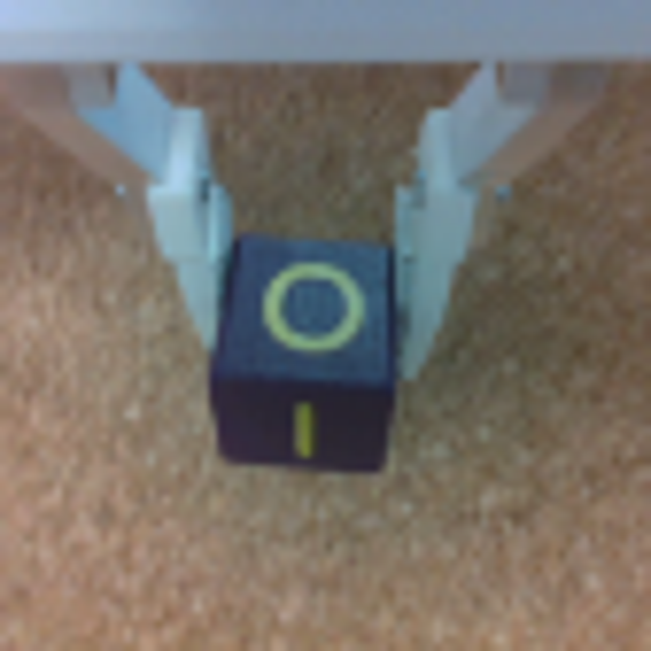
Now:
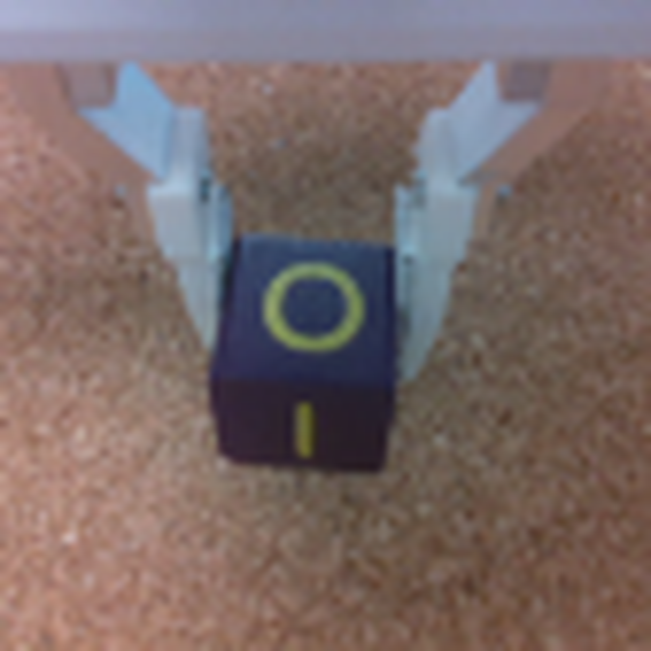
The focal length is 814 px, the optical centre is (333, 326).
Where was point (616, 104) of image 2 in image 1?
out of view
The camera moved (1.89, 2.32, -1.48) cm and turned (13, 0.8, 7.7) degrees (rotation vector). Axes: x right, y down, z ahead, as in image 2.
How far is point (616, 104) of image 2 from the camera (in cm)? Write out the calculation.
Match in image 1: out of view, so can't triangulate
Depth by eye ≈ 32.5 cm
